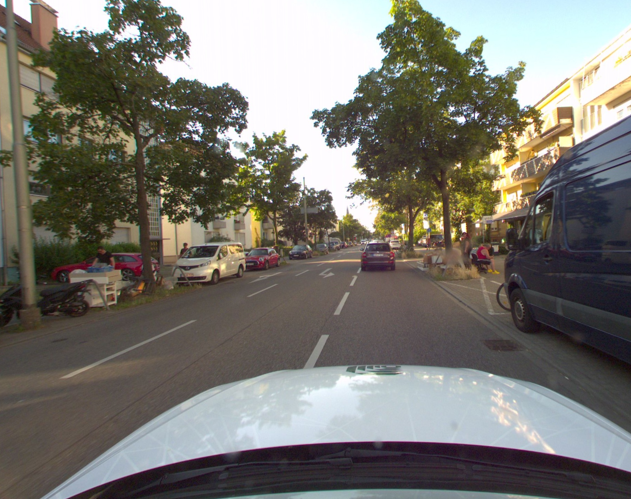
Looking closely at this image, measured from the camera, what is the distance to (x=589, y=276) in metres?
3.03

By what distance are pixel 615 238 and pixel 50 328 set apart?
10.4m

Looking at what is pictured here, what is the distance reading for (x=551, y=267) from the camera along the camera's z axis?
3.80 metres

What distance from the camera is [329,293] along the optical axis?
32.2ft

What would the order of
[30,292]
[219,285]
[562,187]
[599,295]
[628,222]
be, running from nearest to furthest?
[628,222] → [599,295] → [562,187] → [30,292] → [219,285]

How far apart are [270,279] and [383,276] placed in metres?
5.28

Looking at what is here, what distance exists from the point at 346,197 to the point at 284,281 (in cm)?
1815

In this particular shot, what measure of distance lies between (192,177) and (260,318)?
344 inches

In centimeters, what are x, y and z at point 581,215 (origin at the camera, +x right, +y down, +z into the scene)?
(282, -35, 313)

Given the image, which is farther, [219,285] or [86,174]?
[219,285]

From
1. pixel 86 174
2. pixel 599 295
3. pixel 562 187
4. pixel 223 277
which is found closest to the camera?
pixel 599 295

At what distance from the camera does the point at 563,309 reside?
3542 millimetres

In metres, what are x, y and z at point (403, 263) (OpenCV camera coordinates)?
(5.66, 0.89, 20.55)

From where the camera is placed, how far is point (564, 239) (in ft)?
11.6

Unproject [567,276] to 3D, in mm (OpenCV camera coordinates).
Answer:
(2914, 317, 3464)

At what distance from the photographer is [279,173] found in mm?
24652

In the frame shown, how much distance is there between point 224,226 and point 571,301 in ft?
133

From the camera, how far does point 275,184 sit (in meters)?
25.3

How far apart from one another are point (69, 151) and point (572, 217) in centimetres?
1189

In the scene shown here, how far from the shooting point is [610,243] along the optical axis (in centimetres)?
272

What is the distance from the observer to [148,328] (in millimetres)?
7419

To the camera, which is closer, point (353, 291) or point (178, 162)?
point (353, 291)

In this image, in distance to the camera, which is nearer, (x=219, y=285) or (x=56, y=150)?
(x=56, y=150)
